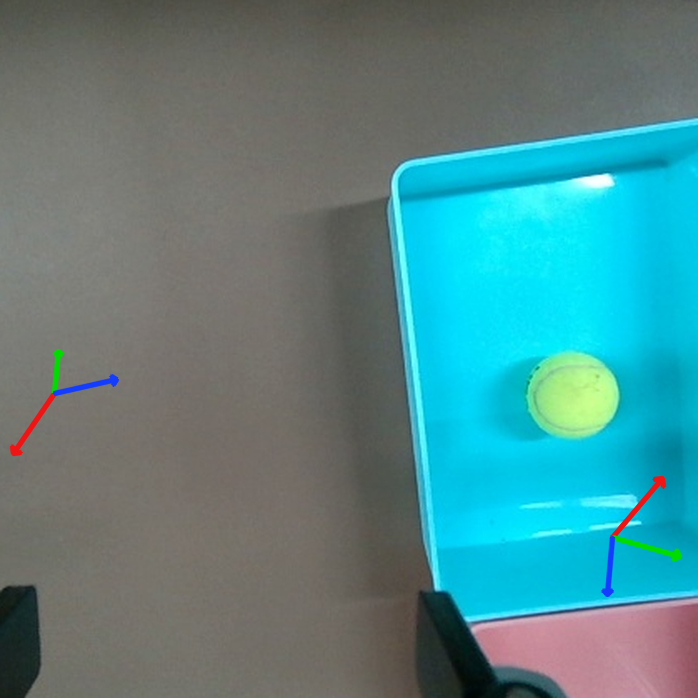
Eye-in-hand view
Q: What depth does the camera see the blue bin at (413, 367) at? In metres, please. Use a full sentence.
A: From the lens, the blue bin at (413, 367) is about 0.435 m away.
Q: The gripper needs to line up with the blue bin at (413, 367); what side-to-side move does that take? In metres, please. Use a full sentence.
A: The lateral shift required before the jaws line up with the blue bin at (413, 367) is 0.107 m right.
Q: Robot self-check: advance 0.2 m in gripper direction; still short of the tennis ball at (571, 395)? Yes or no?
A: Yes.
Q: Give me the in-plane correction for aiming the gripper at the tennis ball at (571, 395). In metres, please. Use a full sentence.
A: For a straight-on approach to the tennis ball at (571, 395), shift the end effector 0.229 m right and 0.007 m up.
